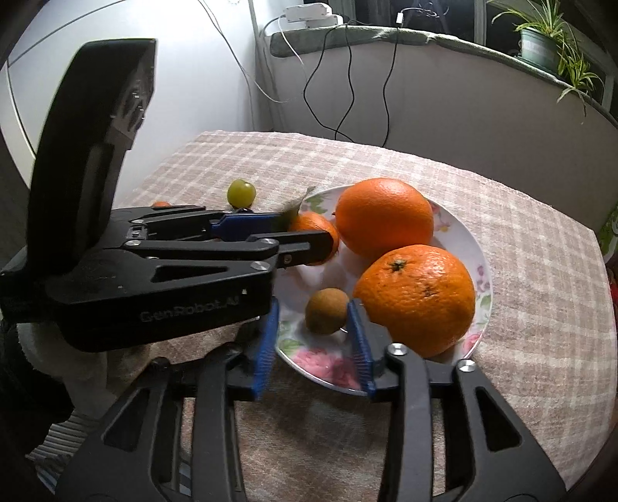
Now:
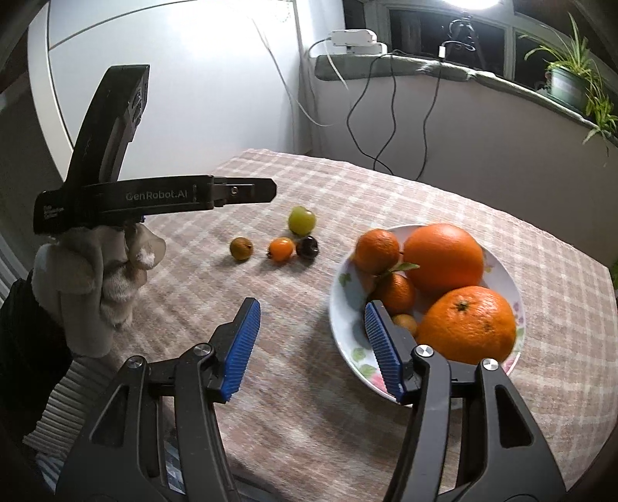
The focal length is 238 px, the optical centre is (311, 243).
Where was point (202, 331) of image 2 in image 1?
hidden
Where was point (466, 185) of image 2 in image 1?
[433, 151]
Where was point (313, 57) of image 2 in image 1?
[268, 35]
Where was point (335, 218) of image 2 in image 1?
[277, 188]
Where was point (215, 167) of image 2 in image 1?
[171, 154]
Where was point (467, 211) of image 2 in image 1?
[425, 171]
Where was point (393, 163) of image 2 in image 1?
[354, 133]
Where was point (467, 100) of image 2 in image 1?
[427, 64]
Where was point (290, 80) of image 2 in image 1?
[246, 60]
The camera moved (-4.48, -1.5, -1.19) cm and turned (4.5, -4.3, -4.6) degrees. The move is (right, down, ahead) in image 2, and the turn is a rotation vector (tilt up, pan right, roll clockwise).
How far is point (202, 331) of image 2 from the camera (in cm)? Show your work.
Match in image 1: hidden, so can't triangulate
Depth ≈ 20.0 cm
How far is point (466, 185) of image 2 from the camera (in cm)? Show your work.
Match in image 1: (433, 151)
Lens distortion: too large to triangulate
Depth ≈ 53.2 cm
